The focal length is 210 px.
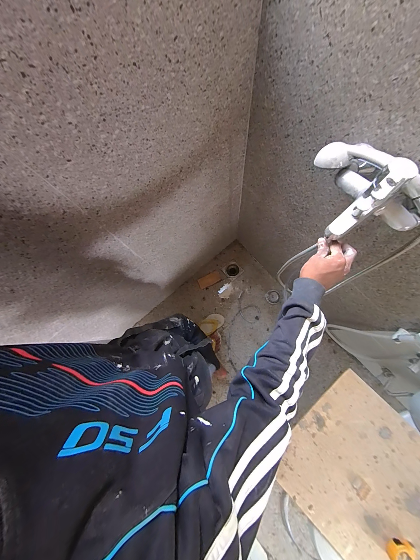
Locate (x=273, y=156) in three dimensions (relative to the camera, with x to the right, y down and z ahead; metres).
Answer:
(0.195, -0.375, 0.635)

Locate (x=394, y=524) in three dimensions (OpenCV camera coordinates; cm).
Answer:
(59.9, 79.5, 67.8)

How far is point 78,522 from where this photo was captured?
13.9cm

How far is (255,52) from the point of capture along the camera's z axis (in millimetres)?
458

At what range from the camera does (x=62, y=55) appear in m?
0.272

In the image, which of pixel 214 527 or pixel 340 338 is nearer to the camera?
pixel 214 527

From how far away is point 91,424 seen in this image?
198mm

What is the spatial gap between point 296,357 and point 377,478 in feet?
2.586

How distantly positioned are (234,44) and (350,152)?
12.36 inches

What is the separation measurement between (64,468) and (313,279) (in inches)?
15.97

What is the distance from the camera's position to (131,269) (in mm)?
809

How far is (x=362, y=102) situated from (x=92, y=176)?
20.59 inches

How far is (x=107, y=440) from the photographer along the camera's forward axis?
19.3 centimetres

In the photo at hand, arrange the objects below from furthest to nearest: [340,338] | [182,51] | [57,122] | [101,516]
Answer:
[340,338], [182,51], [57,122], [101,516]

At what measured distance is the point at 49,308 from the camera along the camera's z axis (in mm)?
654

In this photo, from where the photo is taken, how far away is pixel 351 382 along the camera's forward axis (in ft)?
2.472

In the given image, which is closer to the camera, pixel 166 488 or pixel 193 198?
pixel 166 488

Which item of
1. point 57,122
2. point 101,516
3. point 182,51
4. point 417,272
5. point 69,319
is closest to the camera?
point 101,516

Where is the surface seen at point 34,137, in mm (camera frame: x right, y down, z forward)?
(-266, -216, 315)

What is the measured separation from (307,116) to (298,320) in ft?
1.489

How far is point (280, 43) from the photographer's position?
1.349 feet

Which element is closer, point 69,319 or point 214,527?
point 214,527

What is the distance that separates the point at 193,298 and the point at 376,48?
1227 millimetres
